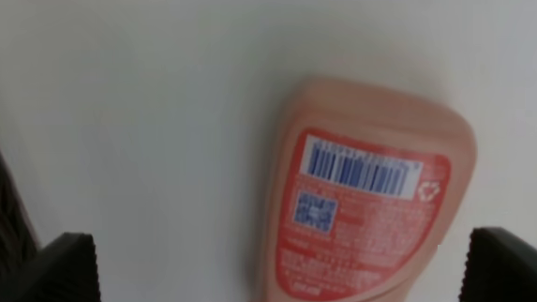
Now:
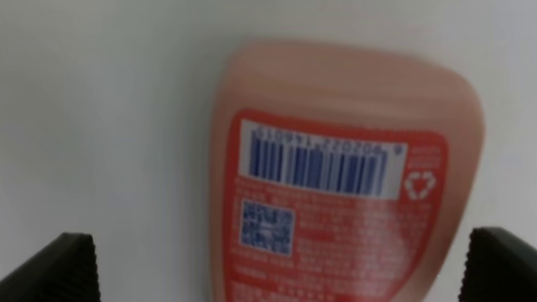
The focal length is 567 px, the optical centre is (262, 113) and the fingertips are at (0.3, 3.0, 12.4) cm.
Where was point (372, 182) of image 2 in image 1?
[395, 186]
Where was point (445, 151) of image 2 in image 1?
[449, 170]
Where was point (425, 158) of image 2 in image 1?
[434, 173]
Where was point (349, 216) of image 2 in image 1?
[376, 208]
